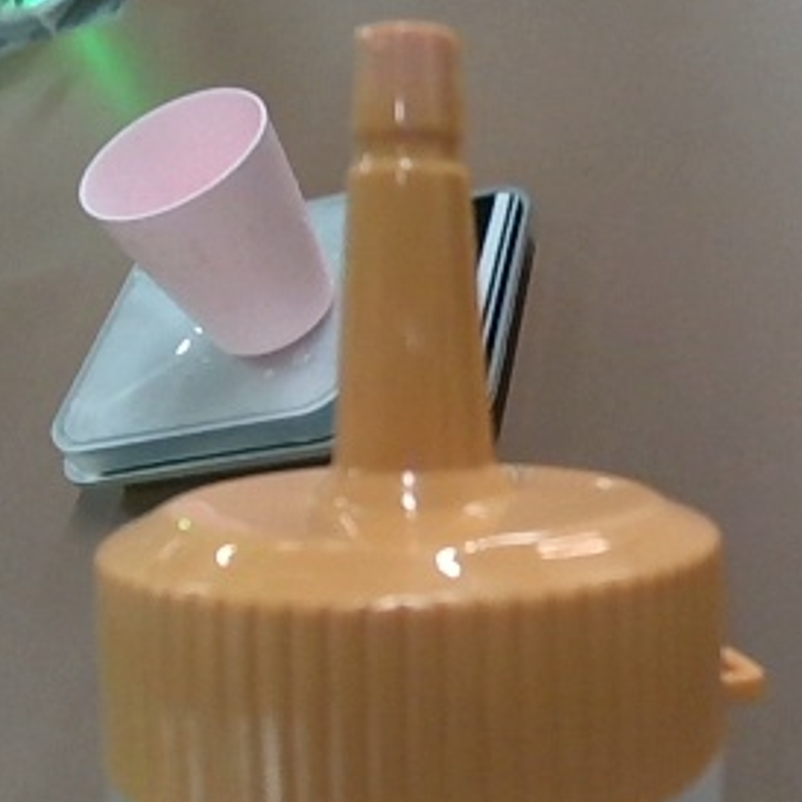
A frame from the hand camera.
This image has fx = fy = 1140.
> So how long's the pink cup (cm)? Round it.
10
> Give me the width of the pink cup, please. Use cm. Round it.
6
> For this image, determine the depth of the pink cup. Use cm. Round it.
41
